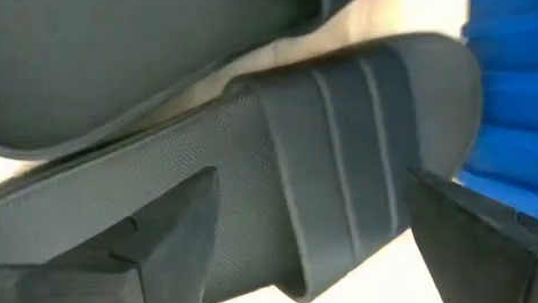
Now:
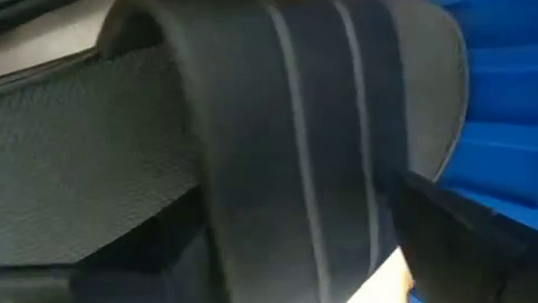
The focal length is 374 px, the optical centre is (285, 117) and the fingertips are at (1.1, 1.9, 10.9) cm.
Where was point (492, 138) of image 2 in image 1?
[513, 141]
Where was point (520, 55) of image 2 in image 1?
[532, 78]
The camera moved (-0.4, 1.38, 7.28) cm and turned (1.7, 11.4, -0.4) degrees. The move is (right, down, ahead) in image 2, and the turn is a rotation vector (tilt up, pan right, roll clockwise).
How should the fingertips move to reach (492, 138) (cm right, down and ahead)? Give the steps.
Same point in image 1: (513, 141)
Lens distortion: small
With the camera's turn undone = (513, 141) rotated by (-1.7, -11.4, 0.4) degrees = (421, 151)
Disparity in x = 421 − 492 = -71 px
Pixels from centre = 421 − 285 = 136 px
Depth = (focal length × move right − pixels from centre × move ahead) ÷ disparity = (374 × (-0.4) − 136 × 7.28) ÷ (-71) = (-149.6 − 990.08) ÷ (-71) = -1139.68 ÷ (-71) = 16.1 cm
Right of the camera = (x − centre x) × depth ÷ focal length = (492 − 285) × 16.1 ÷ 374 = 8.9 cm
Down from the camera = (y − centre y) × depth ÷ focal length = (138 − 117) × 16.1 ÷ 374 = 0.9 cm
From the fingertips = (right, down, depth) − fingertips = (8.9, 0.9, 16.1) − (1.1, 1.9, 10.9) = (7.8, -1.0, 5.2) cm
Between the fingers? no
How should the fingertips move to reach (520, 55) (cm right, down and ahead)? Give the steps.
Same point in image 1: (532, 78)
Lens distortion: small
With the camera's turn undone = (532, 78) rotated by (-1.7, -11.4, 0.4) degrees = (436, 94)
Disparity in x = 436 − 520 = -84 px
Pixels from centre = 436 − 285 = 151 px
Depth = (focal length × move right − pixels from centre × move ahead) ÷ disparity = (374 × (-0.4) − 151 × 7.28) ÷ (-84) = (-149.6 − 1099.28) ÷ (-84) = -1248.88 ÷ (-84) = 14.9 cm
Right of the camera = (x − centre x) × depth ÷ focal length = (520 − 285) × 14.9 ÷ 374 = 9.4 cm
Down from the camera = (y − centre y) × depth ÷ focal length = (55 − 117) × 14.9 ÷ 374 = -2.5 cm
From the fingertips = (right, down, depth) − fingertips = (9.4, -2.5, 14.9) − (1.1, 1.9, 10.9) = (8.3, -4.4, 4.0) cm
Between the fingers? no
